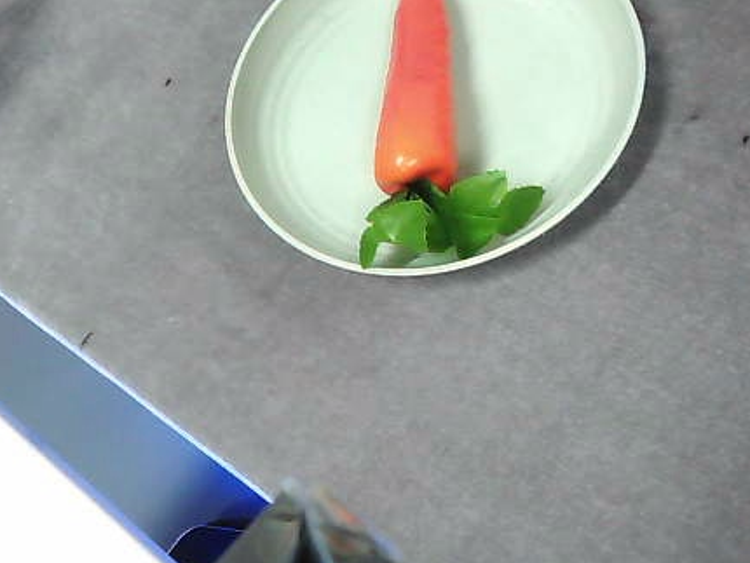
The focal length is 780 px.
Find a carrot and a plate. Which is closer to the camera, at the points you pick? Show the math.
Carrot: pixel (417, 149), depth ≈ 35.2 cm
Plate: pixel (545, 28), depth ≈ 39.0 cm
Depths: 35.2 < 39.0
Closer: carrot
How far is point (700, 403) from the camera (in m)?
0.32
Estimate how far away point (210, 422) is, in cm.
38.1
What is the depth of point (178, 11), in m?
0.47
